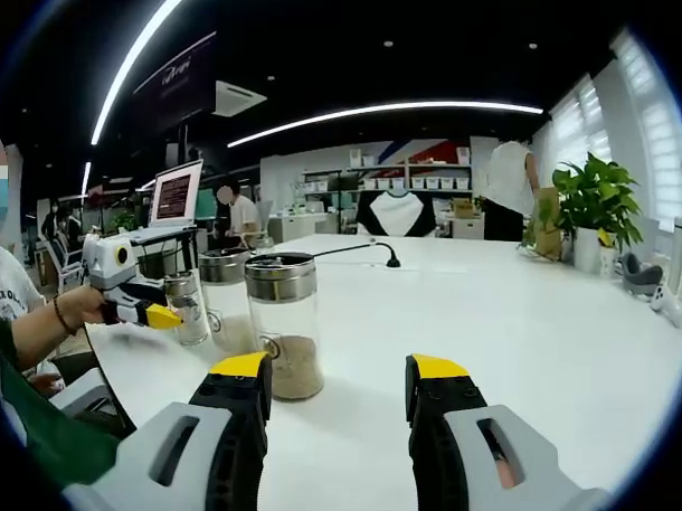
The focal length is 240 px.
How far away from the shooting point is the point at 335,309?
366 millimetres

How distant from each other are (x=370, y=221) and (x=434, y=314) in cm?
108.9

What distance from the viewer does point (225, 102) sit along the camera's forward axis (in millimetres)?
2469

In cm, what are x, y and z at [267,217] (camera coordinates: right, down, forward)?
(-78.9, -40.8, 244.5)

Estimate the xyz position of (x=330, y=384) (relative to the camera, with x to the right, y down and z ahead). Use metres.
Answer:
(-0.010, 0.120, 0.198)

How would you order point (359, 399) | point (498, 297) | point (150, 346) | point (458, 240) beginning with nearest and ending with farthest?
point (359, 399)
point (150, 346)
point (498, 297)
point (458, 240)

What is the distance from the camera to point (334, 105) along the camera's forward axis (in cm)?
348.4

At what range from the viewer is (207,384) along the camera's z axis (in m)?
0.07

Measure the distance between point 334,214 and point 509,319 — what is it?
4342 mm

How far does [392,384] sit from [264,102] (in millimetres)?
3885

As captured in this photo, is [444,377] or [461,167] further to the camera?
[461,167]

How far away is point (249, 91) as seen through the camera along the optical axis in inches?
92.05

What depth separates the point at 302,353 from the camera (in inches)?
6.52

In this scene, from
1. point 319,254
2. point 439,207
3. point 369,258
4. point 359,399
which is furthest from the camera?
point 439,207

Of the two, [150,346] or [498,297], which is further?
[498,297]

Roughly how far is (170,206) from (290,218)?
2834 mm

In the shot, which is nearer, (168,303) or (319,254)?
(168,303)

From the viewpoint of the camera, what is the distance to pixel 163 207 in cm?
74.3

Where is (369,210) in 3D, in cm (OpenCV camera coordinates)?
(17.0, -26.6, 138.6)

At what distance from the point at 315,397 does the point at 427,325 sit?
18.5 centimetres

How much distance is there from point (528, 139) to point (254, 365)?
18.498ft

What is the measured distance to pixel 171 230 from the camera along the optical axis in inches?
25.29

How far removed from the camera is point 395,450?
0.393 ft
